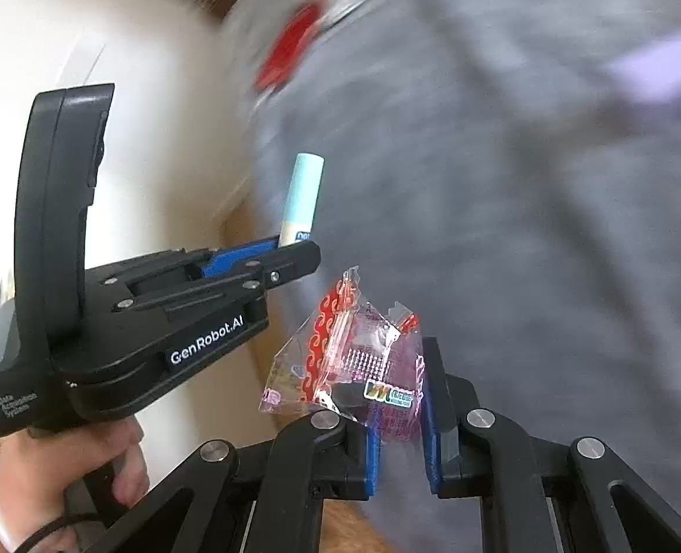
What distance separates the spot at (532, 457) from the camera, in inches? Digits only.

2.4

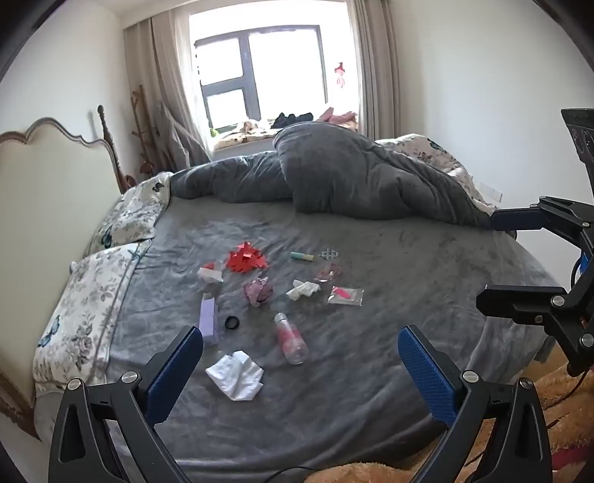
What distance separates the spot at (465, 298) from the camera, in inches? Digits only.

17.5

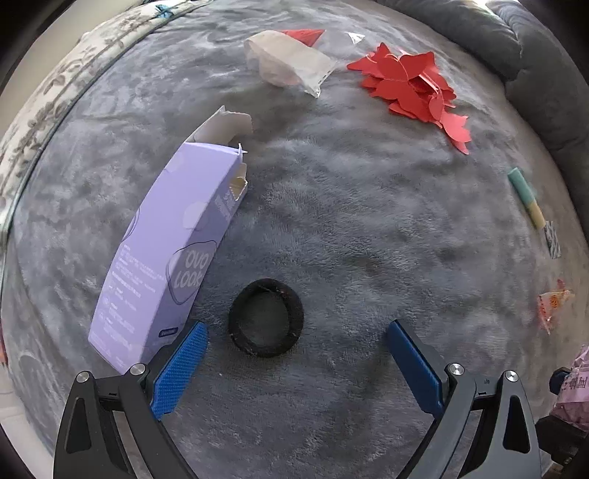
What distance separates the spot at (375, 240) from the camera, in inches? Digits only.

4.6

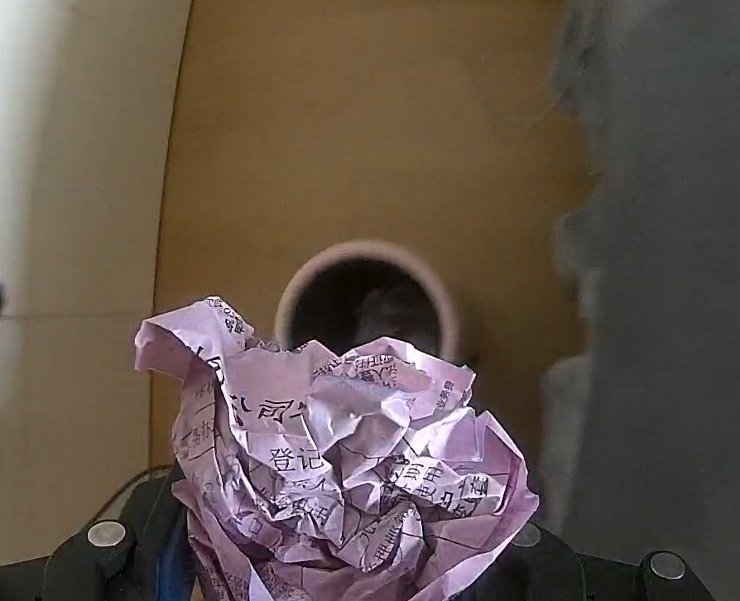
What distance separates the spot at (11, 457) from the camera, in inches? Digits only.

21.0

